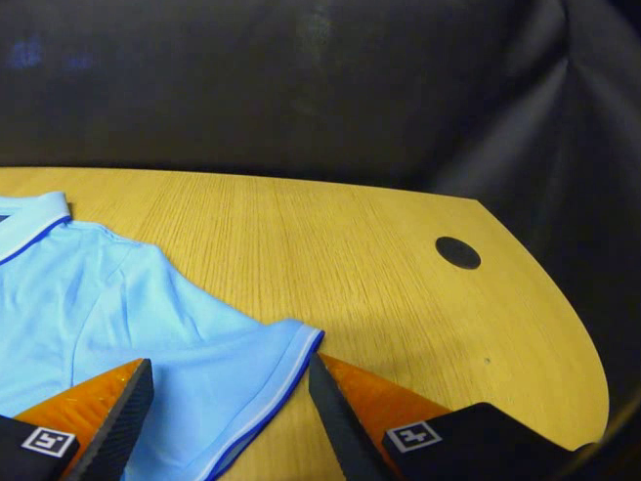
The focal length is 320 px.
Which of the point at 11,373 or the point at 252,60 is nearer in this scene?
the point at 11,373

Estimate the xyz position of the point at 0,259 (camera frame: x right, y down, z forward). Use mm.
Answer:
(-260, 24, 156)

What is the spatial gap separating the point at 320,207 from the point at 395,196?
0.130 meters

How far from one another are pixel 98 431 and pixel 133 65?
37.2 centimetres

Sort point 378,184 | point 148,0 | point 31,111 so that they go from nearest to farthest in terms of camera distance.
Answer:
1. point 148,0
2. point 31,111
3. point 378,184

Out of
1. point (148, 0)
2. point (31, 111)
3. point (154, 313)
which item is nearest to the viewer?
point (154, 313)

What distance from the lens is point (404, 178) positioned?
18.13 inches

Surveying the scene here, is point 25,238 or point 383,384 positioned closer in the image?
point 383,384

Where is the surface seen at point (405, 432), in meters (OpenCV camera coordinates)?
(0.032, 0.066, 0.078)

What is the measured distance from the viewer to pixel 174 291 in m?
0.199

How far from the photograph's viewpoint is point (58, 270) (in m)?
0.176

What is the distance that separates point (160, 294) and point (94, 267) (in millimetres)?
65

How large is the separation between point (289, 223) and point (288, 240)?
0.031 m

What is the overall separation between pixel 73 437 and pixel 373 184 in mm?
459

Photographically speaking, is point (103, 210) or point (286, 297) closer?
point (286, 297)

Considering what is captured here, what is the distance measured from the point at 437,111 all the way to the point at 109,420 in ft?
1.590

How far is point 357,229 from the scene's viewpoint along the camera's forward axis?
33.3 centimetres

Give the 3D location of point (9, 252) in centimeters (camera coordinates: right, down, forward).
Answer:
(-25.8, 1.7, 16.5)

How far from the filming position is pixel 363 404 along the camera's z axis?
0.105 meters

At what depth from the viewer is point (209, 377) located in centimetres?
15.0

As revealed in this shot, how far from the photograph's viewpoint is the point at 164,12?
21.6cm

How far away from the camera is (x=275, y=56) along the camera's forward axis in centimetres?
29.1

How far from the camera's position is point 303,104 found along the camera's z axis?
1.119 feet
